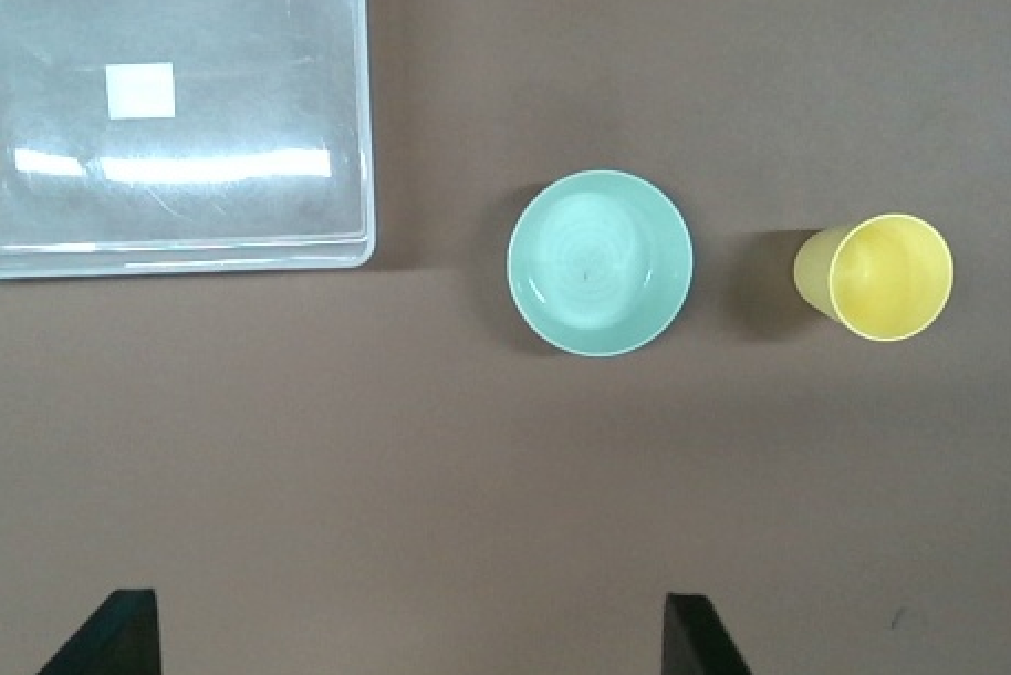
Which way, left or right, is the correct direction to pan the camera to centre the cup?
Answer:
right
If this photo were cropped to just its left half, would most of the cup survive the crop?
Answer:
no
